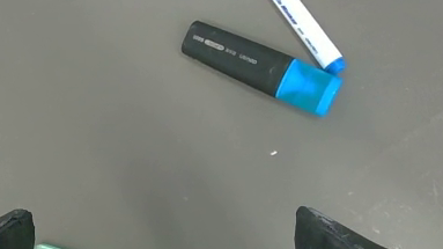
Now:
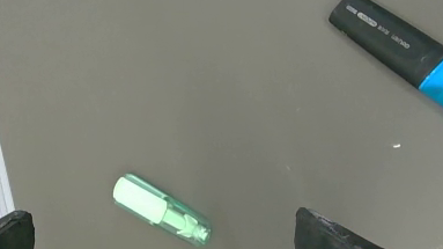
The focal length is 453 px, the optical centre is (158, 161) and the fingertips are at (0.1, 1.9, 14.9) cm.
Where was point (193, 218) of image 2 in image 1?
out of view
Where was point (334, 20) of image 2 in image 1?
[187, 50]
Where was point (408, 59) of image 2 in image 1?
[259, 73]
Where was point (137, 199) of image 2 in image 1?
out of view
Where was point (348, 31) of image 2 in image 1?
[202, 58]
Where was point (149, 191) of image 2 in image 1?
out of view
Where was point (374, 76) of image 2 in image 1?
[236, 93]
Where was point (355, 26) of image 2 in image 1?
[206, 52]
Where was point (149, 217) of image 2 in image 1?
out of view
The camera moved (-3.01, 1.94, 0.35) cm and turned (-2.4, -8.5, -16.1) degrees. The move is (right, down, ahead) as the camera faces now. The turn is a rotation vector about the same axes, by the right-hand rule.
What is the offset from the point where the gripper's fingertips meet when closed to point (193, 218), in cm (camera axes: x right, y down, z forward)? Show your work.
In image 1: out of view, so can't triangulate
Depth ≈ 33.4 cm
Right of the camera = (x - centre x) × depth / focal length = (193 - 158) × 33.4 / 453 = 2.6 cm
Down from the camera = (y - centre y) × depth / focal length = (218 - 161) × 33.4 / 453 = 4.2 cm
Offset = (right, down, depth) - fingertips = (2.6, 4.2, 33.4) - (0.1, 1.9, 14.9) = (2.5, 2.3, 18.5) cm
Between the fingers? no
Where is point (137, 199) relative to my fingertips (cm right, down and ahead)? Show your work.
In image 1: out of view, so can't triangulate
Depth ≈ 34.9 cm
Right of the camera = (x - centre x) × depth / focal length = (137 - 158) × 34.9 / 453 = -1.6 cm
Down from the camera = (y - centre y) × depth / focal length = (199 - 161) × 34.9 / 453 = 2.9 cm
Offset = (right, down, depth) - fingertips = (-1.6, 2.9, 34.9) - (0.1, 1.9, 14.9) = (-1.7, 1.0, 20.0) cm
Between the fingers? no
